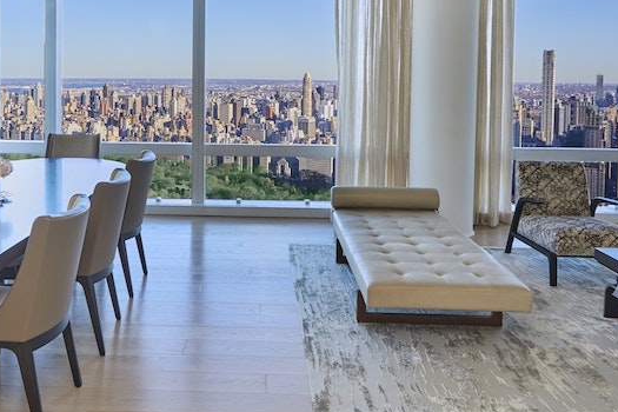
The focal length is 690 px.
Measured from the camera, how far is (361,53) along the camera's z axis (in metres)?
6.65

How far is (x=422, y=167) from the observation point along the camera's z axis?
6391 mm

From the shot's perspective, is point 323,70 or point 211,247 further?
point 323,70

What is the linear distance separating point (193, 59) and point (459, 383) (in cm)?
460

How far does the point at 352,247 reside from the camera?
170 inches

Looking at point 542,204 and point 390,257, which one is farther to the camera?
point 542,204

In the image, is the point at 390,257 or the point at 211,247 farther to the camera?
the point at 211,247

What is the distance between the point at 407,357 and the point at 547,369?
650mm

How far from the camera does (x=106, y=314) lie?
3960 mm

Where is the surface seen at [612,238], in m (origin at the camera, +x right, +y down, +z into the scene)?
(2.04, 0.20, 4.98)

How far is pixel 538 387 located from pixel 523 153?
4150 mm

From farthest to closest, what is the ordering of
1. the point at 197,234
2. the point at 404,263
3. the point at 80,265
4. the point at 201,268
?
the point at 197,234 → the point at 201,268 → the point at 404,263 → the point at 80,265

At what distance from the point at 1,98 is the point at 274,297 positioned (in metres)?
4.21

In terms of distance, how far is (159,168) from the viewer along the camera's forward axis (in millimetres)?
7048

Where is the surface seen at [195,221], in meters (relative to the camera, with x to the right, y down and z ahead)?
(-1.11, 0.15, 6.67)

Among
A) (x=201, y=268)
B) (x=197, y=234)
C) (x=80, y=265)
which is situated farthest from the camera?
(x=197, y=234)

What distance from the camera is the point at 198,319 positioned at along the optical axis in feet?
12.9

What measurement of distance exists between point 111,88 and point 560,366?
16.6 ft

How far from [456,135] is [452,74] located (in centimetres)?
54

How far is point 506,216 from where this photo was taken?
22.9 ft

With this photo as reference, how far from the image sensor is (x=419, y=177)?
641cm

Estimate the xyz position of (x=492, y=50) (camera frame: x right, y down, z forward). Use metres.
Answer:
(1.73, -1.50, 6.63)

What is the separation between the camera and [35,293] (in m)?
2.46
